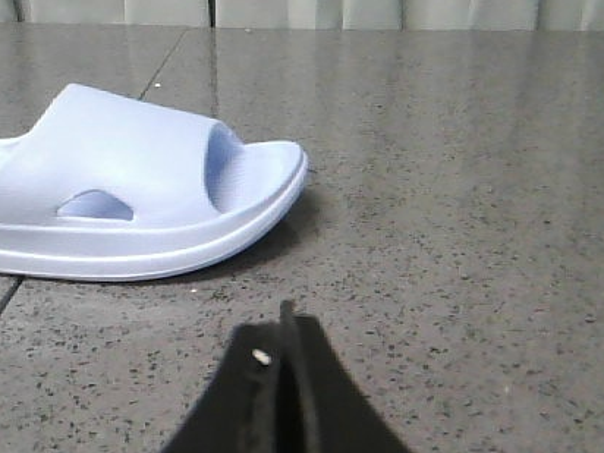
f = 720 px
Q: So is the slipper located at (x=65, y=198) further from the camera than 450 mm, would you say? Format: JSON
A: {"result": false}
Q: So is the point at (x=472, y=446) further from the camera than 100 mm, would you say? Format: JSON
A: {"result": true}
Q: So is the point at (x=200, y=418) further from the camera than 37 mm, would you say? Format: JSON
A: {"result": true}
